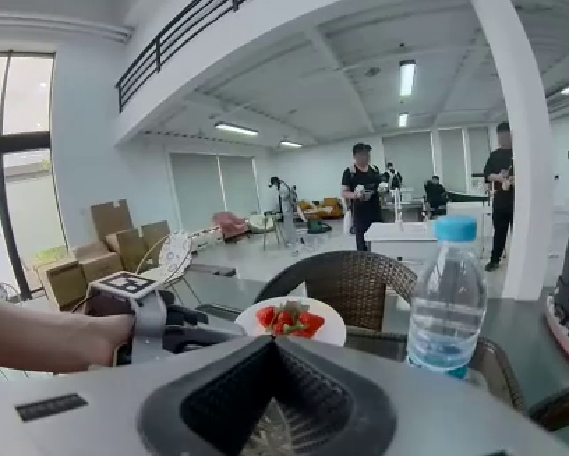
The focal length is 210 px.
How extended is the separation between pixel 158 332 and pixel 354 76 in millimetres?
3572

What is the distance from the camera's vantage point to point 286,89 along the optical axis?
114.72 inches

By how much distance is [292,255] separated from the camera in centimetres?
358.8

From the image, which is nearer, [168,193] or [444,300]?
[444,300]

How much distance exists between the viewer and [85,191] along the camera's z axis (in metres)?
2.644

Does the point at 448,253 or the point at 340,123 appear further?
the point at 340,123

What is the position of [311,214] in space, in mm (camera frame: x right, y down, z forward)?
(742, -378, 5705)

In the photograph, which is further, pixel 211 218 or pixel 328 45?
pixel 211 218

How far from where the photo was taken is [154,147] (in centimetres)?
366.2

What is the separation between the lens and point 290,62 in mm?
2195

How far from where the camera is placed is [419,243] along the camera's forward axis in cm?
129.2

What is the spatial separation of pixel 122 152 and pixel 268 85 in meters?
2.823

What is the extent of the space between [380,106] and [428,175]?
237.8 centimetres

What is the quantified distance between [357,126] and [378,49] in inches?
119.60

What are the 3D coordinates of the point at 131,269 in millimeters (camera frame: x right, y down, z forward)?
(-2271, 618, 2688)

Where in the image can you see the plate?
[325, 331]

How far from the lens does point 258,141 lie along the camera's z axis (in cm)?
542.9

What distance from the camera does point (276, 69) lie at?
2.321m
